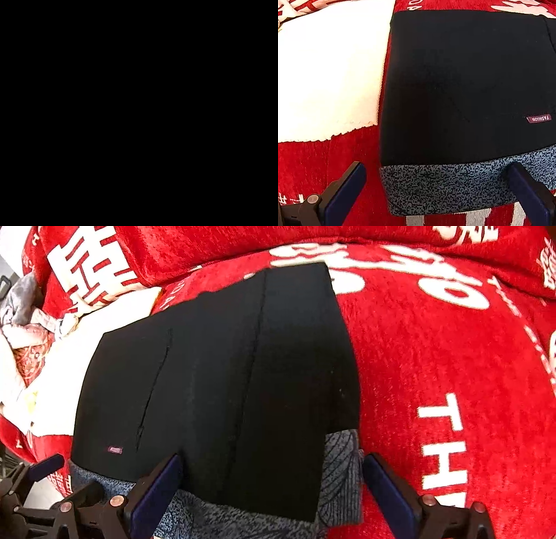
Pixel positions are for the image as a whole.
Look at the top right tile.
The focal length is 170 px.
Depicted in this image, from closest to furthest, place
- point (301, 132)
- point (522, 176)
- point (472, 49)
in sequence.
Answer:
point (522, 176)
point (472, 49)
point (301, 132)

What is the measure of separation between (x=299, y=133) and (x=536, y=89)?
0.28 m

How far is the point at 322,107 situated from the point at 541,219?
0.832ft

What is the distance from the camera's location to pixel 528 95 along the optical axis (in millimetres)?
109

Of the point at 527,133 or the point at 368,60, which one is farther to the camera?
the point at 368,60

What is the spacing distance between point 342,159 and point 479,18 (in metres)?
0.21

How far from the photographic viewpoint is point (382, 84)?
0.680 feet

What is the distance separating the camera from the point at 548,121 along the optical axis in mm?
98

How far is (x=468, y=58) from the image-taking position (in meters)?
0.13

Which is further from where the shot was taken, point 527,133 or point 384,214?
point 384,214

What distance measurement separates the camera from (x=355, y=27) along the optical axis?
0.919ft

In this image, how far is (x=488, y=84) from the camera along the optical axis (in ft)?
0.39

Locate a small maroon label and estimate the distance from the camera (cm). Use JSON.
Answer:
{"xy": [539, 118], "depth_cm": 10.1}

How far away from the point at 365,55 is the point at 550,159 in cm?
25.6

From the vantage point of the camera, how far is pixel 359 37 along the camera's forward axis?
0.861 ft

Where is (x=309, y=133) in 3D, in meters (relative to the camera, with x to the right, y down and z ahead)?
(-0.150, 0.028, 0.200)

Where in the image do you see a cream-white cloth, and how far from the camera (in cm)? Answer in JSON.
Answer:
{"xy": [305, 69], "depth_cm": 24.6}

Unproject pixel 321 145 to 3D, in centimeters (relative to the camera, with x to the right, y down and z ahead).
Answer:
(-12.4, 4.1, 19.3)

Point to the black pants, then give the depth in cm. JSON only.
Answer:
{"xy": [476, 80], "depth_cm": 12.1}

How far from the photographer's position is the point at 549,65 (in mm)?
113
